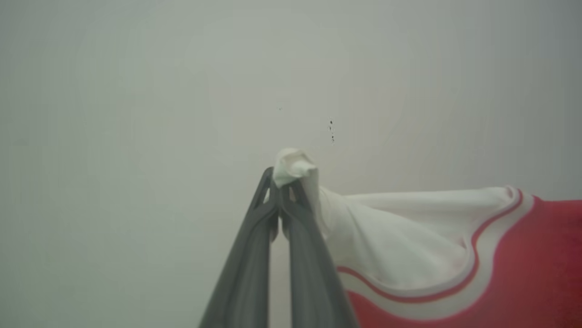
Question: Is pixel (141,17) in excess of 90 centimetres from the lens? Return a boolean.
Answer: false

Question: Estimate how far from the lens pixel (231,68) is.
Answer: 42.0 centimetres

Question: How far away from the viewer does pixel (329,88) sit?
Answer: 48.3 centimetres

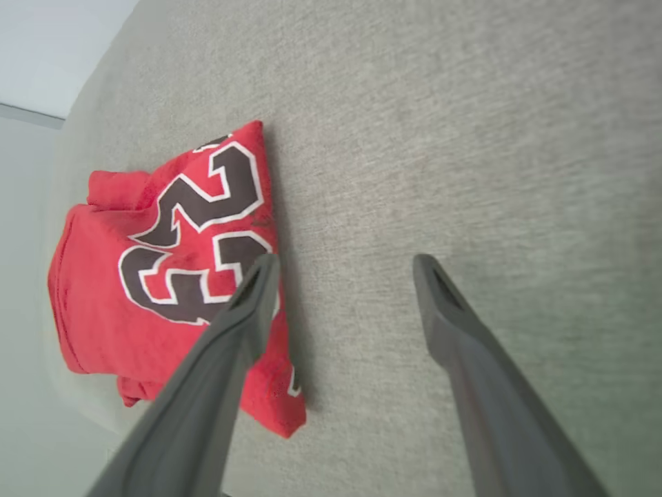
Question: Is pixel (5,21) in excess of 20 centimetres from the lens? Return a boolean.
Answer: true

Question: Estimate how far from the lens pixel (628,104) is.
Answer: 8.5 centimetres

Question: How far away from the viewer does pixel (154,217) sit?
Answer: 19.7 centimetres

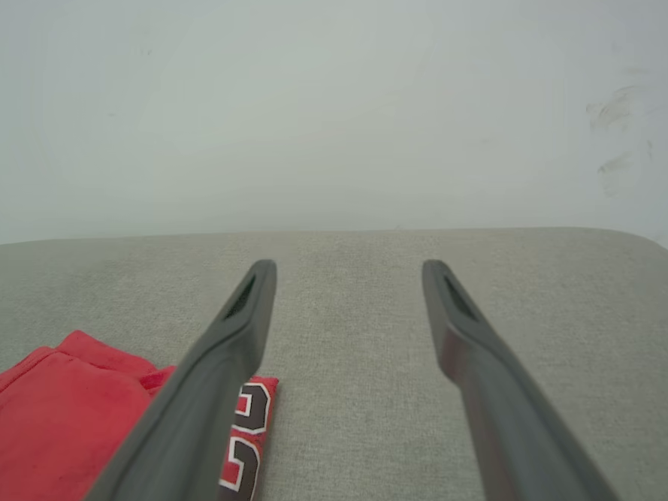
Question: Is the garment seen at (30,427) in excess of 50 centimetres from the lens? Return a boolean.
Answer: false

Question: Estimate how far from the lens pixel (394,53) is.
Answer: 54.8 centimetres

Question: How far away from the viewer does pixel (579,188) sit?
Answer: 61.0 centimetres

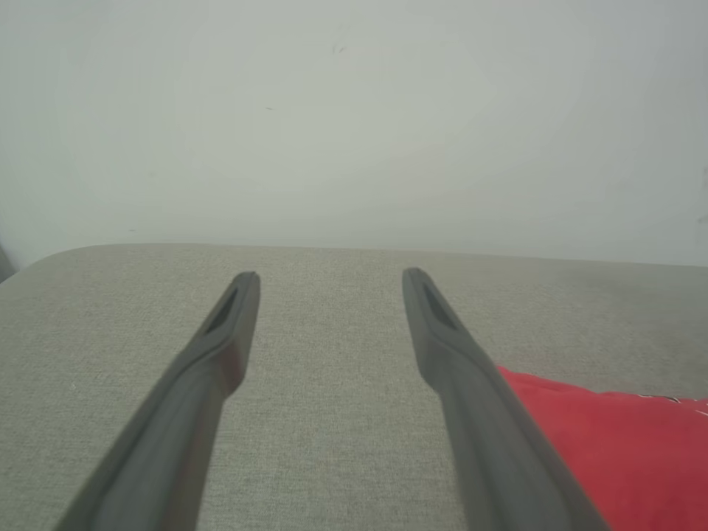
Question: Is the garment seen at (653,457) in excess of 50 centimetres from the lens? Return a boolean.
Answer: false

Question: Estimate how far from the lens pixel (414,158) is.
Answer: 62.4 centimetres

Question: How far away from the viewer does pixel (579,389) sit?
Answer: 27.1 centimetres

